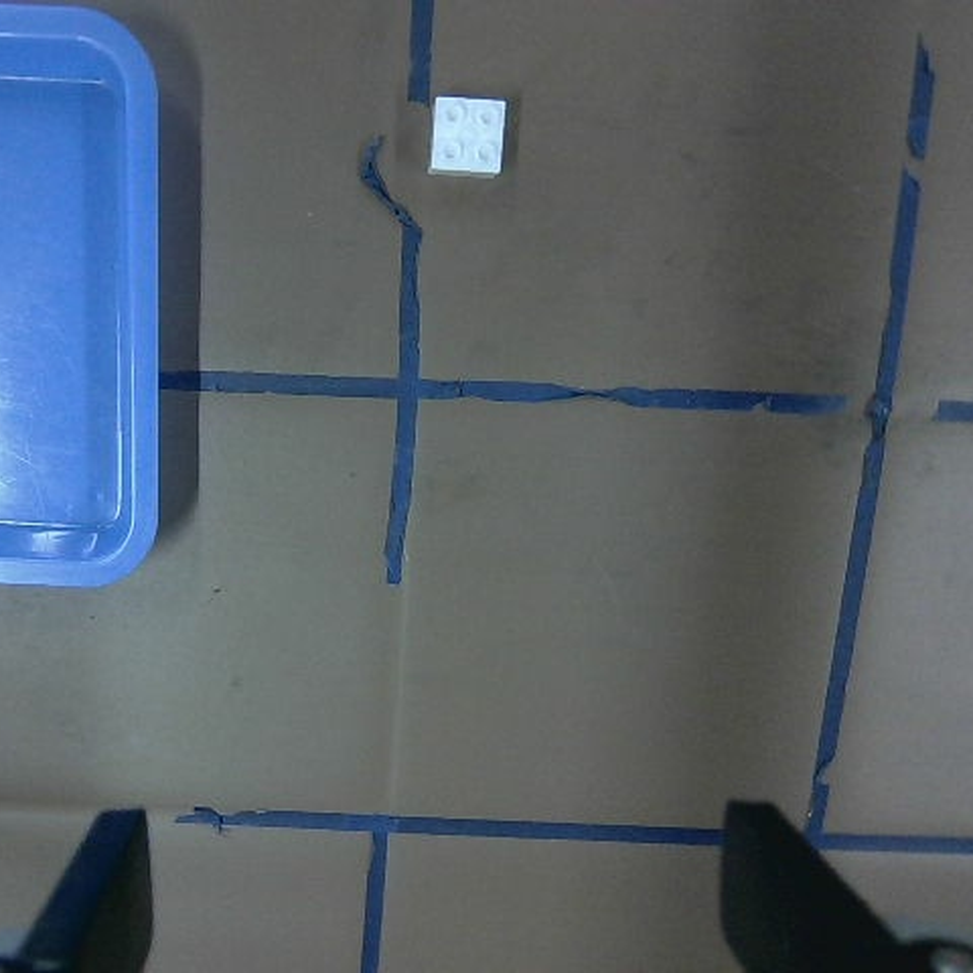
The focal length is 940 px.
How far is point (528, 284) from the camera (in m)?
0.46
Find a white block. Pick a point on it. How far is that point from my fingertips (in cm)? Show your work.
Where the fingertips would meet: pixel (430, 826), depth ≈ 16.0 cm
White block: pixel (467, 122), depth ≈ 42.7 cm
Ahead = object depth − fingertip depth = 42.7 − 16.0 = 26.7 cm
Right of the fingertips ≈ 3.6 cm
Down from the fingertips ≈ -22.3 cm
Total distance = √(ahead² + right² + down²) = √(26.7² + 3.6² + (-22.3)²) = 35.0 cm
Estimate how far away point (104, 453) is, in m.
0.48
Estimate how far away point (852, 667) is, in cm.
50.3
